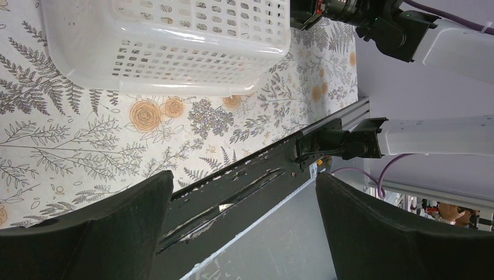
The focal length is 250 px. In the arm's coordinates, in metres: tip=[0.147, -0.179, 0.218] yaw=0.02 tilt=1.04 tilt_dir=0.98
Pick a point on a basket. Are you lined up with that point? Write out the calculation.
Basket: pixel (150, 46)
Spot straight below the gripper: (124, 146)
Error right in the image ≈ -0.007 m (as if seen from straight overhead; perspective puts the point's pixel right of the landing spot)
Error up in the image ≈ 0.095 m
Image right, in the arm's axes = (cos(yaw), sin(yaw)) = (cos(0.02), sin(0.02)) = (1.000, 0.020)
Image up, in the arm's axes = (-sin(yaw), cos(yaw)) = (-0.020, 1.000)
Move = error right * image right + error up * image up = -0.007 * (1.000, 0.020) + 0.095 * (-0.020, 1.000) = (-0.009, 0.095) m
Target = tip + move = (0.147, -0.179) + (-0.009, 0.095) = (0.138, -0.084) m
Distance to move = sqrt((-0.009)^2 + 0.095^2) = 0.095 m
Lined up (within 0.02 m)? 0.095 >= 0.02, so no
